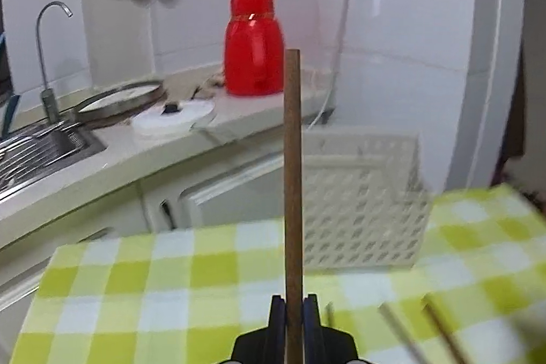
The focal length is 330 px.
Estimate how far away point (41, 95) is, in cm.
57.6
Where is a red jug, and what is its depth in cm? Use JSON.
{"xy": [252, 37], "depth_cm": 57.0}
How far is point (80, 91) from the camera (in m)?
0.76
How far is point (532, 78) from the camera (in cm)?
158.7
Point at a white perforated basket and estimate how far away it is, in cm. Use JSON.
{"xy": [366, 202], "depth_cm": 32.5}
